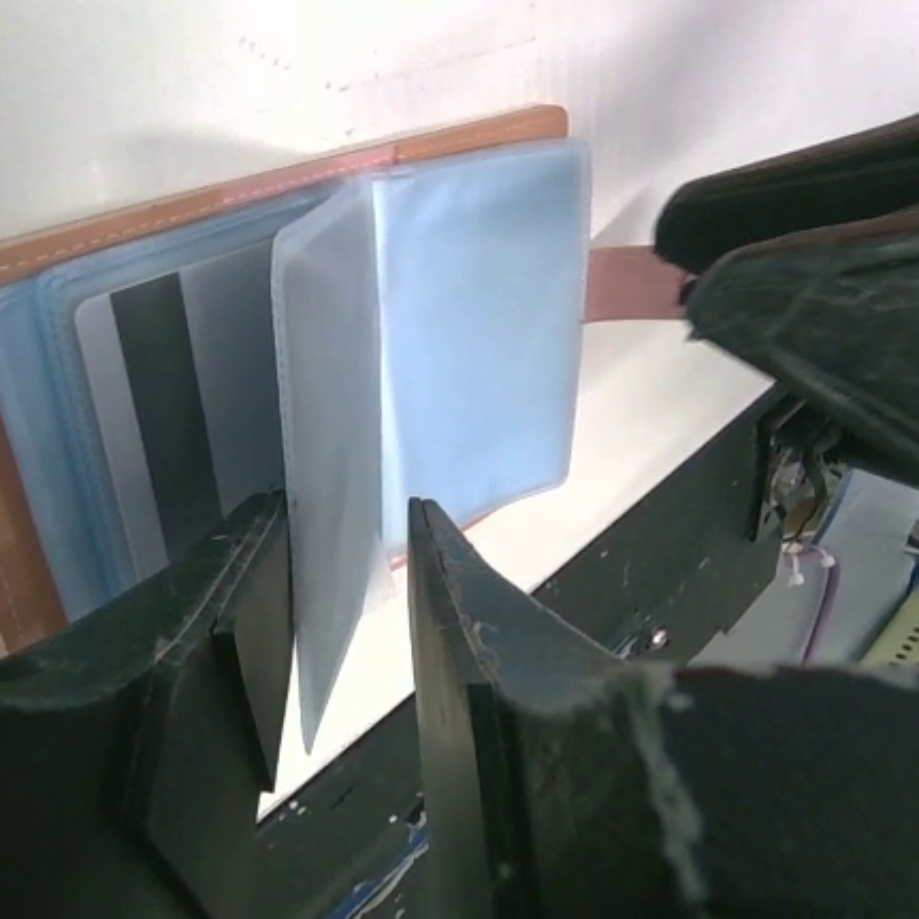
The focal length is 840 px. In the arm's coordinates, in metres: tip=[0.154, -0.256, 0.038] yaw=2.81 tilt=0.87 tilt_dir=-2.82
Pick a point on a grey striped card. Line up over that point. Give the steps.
Grey striped card: pixel (184, 397)
Going straight down, the gripper lands at: (308, 483)
Offset right in the image: about -0.018 m
Offset up in the image: about 0.019 m
Image right, in the arm's axes = (cos(yaw), sin(yaw)) = (cos(2.81), sin(2.81)) = (-0.946, 0.326)
Image up, in the arm's axes = (-sin(yaw), cos(yaw)) = (-0.326, -0.946)
Move = offset right * image right + offset up * image up = -0.018 * (-0.946, 0.326) + 0.019 * (-0.326, -0.946) = (0.011, -0.024) m
New position = tip + move = (0.154, -0.256) + (0.011, -0.024) = (0.165, -0.280) m
Distance to move = sqrt(0.011^2 + (-0.024)^2) = 0.026 m
Lined up before moving (within 0.02 m)? 0.026 >= 0.02, so no
